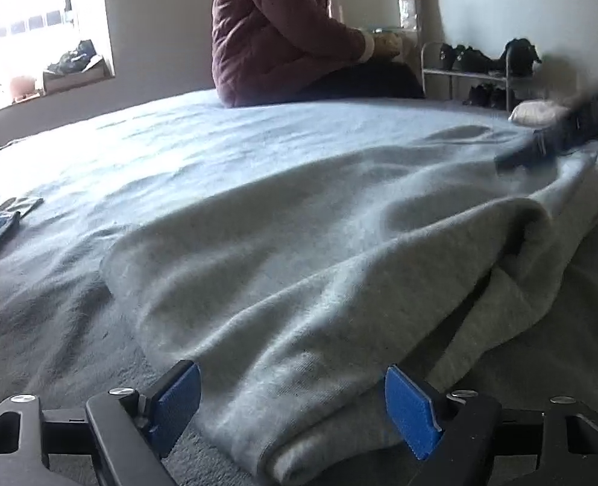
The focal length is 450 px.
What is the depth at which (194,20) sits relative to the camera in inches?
87.04

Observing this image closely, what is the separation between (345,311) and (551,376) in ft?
0.379

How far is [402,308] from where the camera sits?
19.3cm

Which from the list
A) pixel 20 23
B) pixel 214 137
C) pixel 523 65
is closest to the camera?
pixel 214 137

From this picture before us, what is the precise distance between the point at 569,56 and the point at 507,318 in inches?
67.62

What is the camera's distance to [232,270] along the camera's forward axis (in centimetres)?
28.5

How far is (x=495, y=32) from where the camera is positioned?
5.449ft

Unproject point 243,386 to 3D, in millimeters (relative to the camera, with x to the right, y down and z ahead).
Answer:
(-24, 62, 188)

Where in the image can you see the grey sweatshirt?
(352, 255)

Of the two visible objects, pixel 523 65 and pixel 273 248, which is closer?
pixel 273 248

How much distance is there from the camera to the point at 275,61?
1.112 meters

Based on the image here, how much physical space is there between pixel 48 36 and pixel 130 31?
32.40 inches

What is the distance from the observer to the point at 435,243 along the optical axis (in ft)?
0.677

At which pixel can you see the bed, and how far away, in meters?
(8, 316), 0.287 meters

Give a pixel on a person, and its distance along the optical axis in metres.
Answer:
(286, 20), 1.053 metres

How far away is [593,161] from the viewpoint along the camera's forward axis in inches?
13.71

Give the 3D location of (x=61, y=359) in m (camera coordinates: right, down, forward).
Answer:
(-0.144, 0.069, 0.241)

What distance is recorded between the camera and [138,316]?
25.1cm

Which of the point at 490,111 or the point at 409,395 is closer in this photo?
the point at 409,395

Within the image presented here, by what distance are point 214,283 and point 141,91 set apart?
2.258 meters
